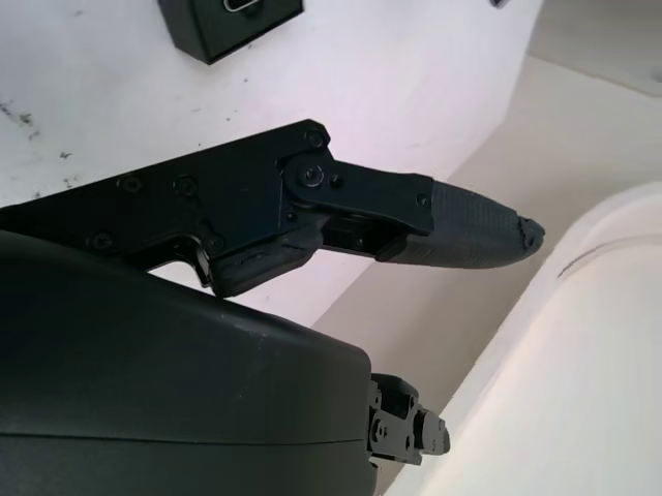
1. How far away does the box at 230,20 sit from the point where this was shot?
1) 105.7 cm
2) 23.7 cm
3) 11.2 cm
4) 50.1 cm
2
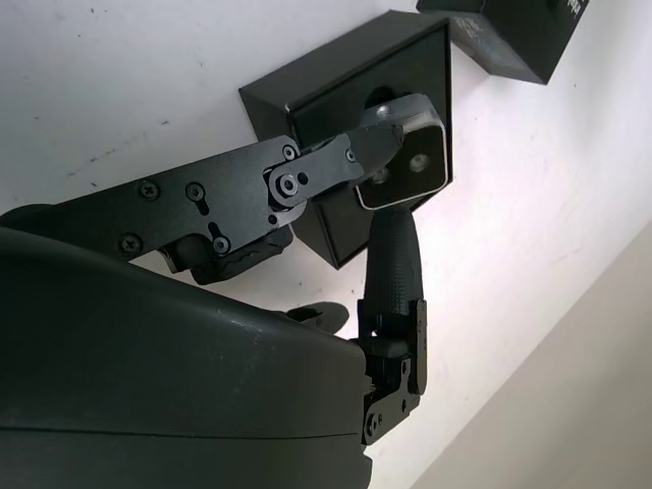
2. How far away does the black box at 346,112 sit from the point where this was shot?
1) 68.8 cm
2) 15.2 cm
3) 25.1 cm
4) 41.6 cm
2
